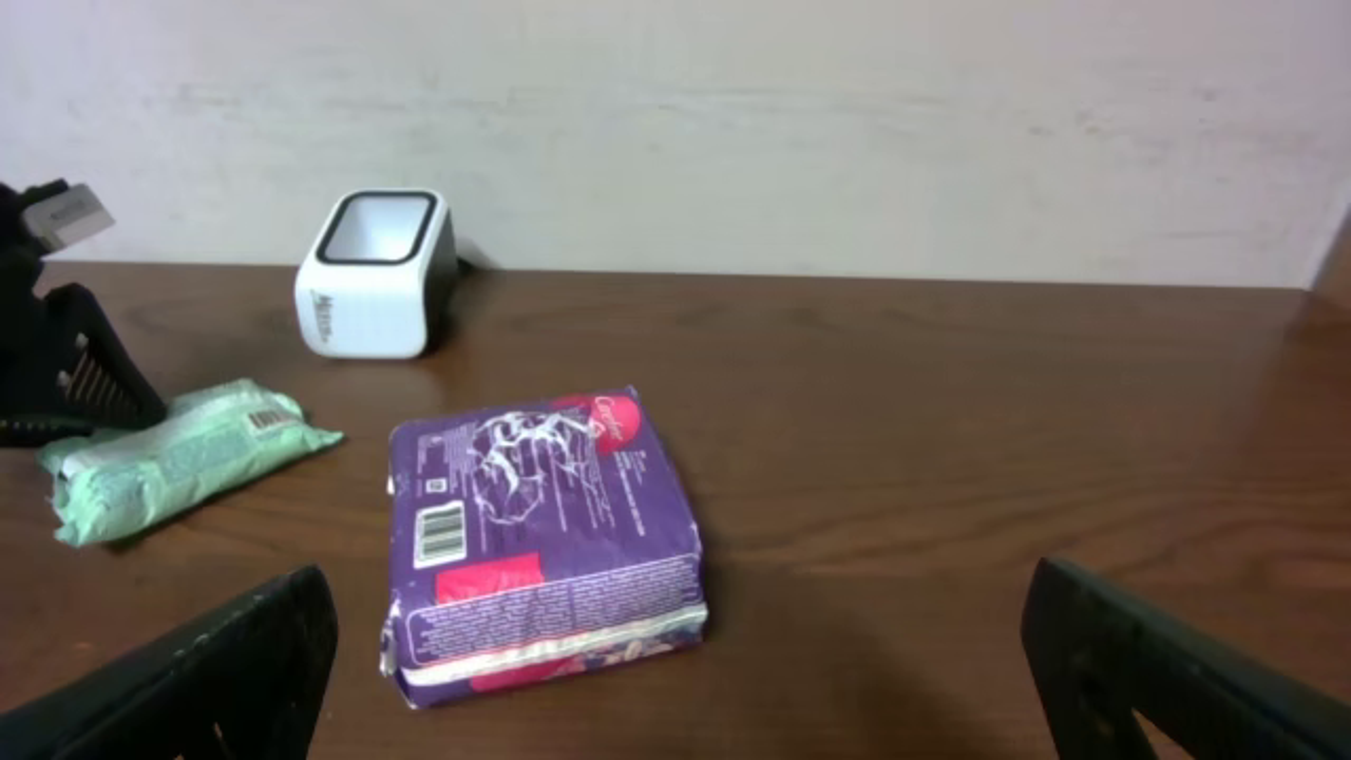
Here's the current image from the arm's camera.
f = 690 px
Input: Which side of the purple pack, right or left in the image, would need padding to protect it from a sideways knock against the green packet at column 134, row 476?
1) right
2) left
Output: 2
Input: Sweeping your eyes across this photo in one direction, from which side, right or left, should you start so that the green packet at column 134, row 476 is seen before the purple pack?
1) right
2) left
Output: 2
